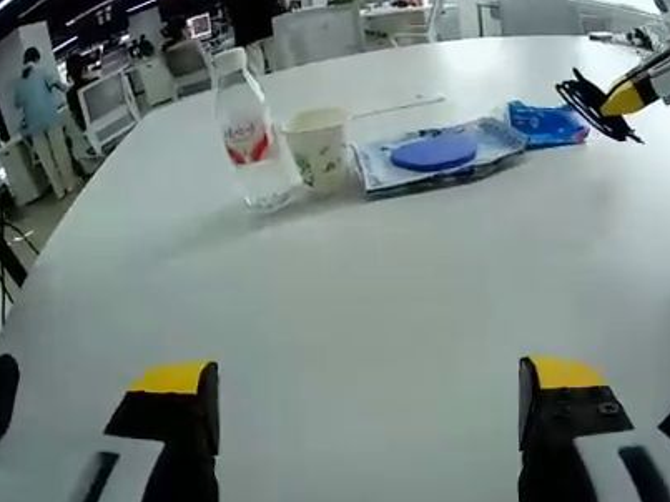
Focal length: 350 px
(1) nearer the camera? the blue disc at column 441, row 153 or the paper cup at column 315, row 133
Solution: The paper cup.
